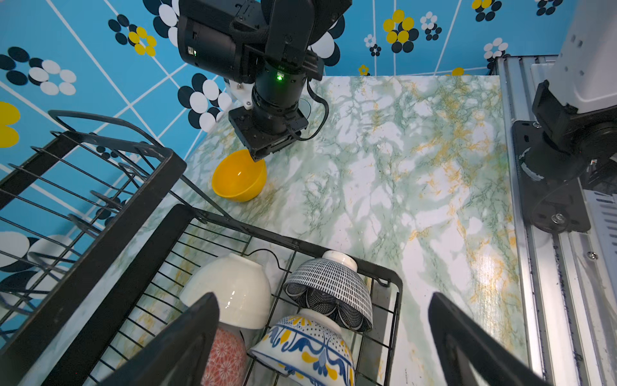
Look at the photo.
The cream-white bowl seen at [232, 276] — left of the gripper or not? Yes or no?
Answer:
yes
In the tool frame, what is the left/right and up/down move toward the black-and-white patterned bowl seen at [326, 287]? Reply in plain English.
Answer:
The sideways and vertical offset from the gripper's axis to the black-and-white patterned bowl seen at [326, 287] is 0.8 cm to the right and 10.2 cm down.
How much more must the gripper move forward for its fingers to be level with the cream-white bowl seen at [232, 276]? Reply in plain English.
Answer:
Only counting the approach direction, the cream-white bowl seen at [232, 276] is forward of the fingertip plane by 12.1 cm.
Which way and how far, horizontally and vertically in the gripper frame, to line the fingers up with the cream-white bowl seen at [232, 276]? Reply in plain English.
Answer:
The in-plane displacement from the gripper axis to the cream-white bowl seen at [232, 276] amounts to 10.4 cm to the left and 12.4 cm down.
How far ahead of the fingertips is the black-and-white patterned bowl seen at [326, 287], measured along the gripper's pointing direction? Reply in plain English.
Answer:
Depth-wise, along the approach, the black-and-white patterned bowl seen at [326, 287] lies in front of the fingers by 8.9 cm.
